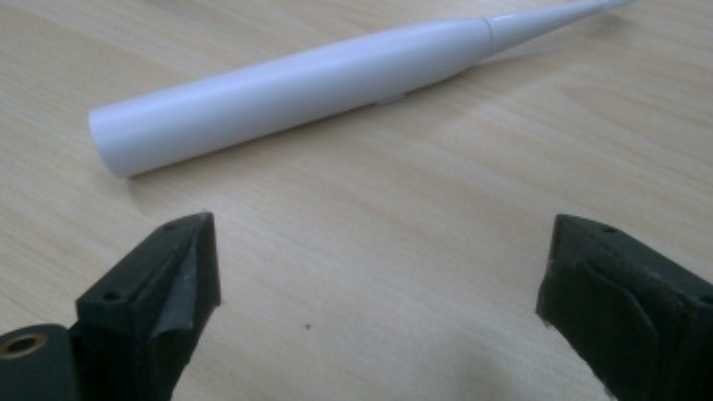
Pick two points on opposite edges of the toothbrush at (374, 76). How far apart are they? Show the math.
Real size ≈ 2.6 cm
Edge pixels: (363, 36), (382, 103)
Size in the image = √((382 - 363)² + (103 - 36)²) = 70 px
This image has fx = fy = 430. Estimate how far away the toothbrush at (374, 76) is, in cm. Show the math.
Depth = focal length · real size / size in the image = 430 · 2.6 / 70 = 16.0 cm
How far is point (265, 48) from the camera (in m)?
0.189
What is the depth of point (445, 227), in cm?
14.3
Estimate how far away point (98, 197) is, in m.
0.157
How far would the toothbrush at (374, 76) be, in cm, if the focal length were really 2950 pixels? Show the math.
Depth = focal length · real size / size in the image = 2950 · 2.6 / 70 = 109.6 cm
